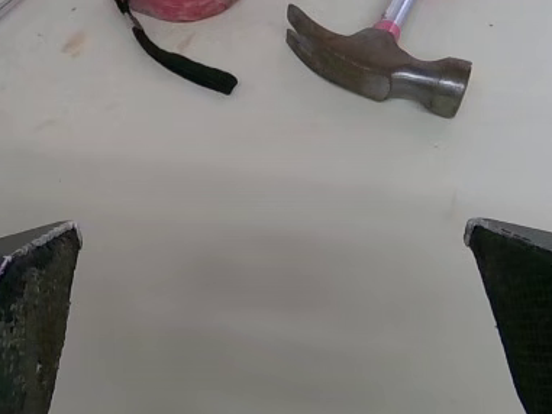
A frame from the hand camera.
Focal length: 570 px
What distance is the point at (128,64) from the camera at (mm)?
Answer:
Roughly 241 mm
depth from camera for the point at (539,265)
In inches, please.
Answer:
Roughly 3.3 in
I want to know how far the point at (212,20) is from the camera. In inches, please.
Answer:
Roughly 10.1 in
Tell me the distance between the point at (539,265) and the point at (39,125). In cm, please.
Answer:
Roughly 19.2 cm
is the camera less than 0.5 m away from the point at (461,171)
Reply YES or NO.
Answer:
YES
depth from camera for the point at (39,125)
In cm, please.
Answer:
Roughly 21.8 cm
